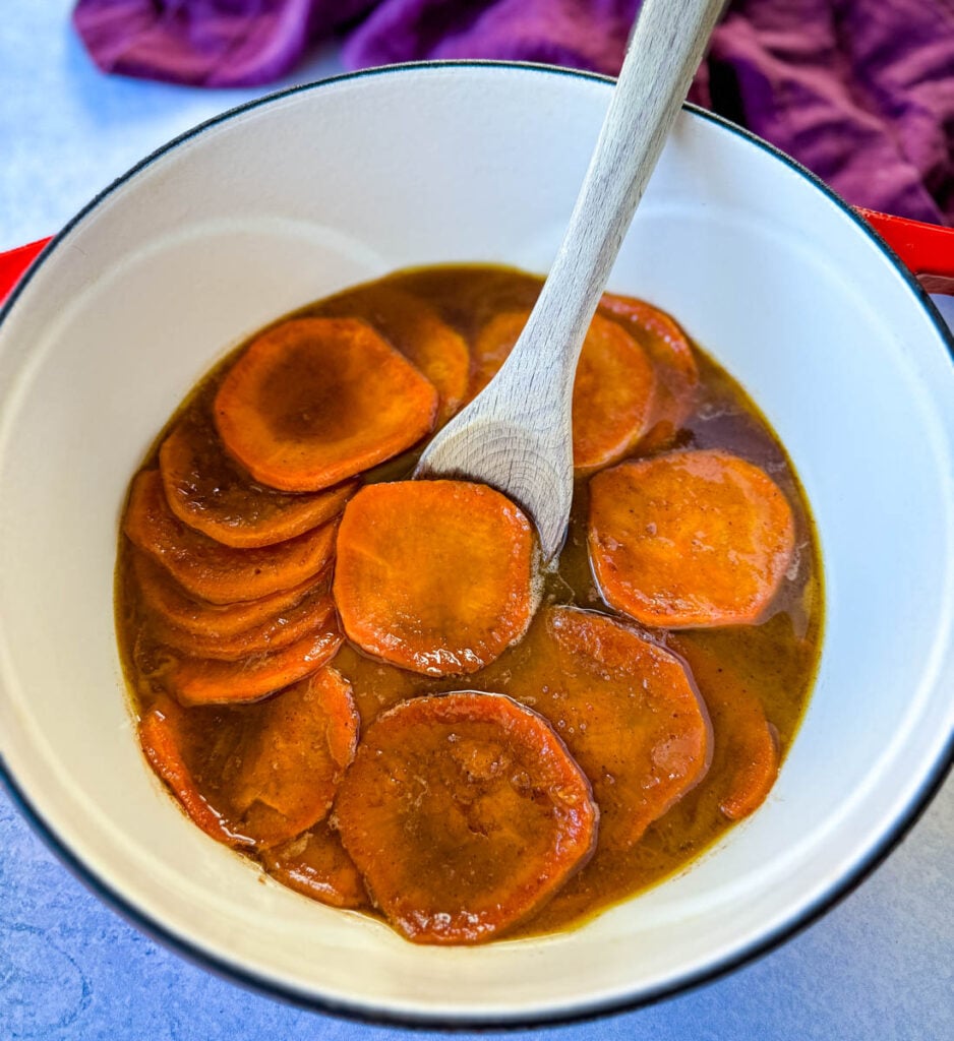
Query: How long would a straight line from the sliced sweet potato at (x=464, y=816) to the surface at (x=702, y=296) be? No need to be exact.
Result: The distance from the sliced sweet potato at (x=464, y=816) to the surface at (x=702, y=296) is 17 centimetres.
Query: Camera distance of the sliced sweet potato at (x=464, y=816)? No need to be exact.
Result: The sliced sweet potato at (x=464, y=816) has a depth from the camera of 38 centimetres.
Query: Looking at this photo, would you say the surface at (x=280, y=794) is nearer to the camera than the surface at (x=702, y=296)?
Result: Yes.
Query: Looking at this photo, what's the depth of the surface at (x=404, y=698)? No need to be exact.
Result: Seen from the camera, the surface at (x=404, y=698) lies at a depth of 39 centimetres.
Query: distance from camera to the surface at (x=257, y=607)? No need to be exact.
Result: The surface at (x=257, y=607) appears at a camera distance of 40 centimetres.
